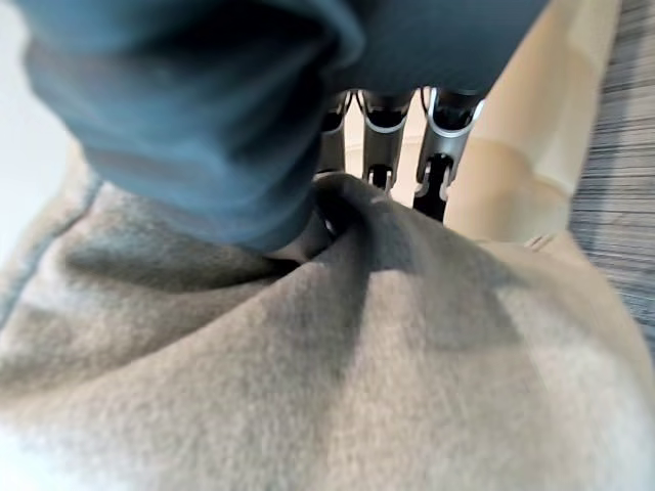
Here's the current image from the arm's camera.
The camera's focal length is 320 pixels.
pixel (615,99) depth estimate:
562 mm.
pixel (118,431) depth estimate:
63 mm.
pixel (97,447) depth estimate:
62 mm.
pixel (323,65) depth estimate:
61 mm.
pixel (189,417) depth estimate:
67 mm.
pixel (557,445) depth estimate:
76 mm.
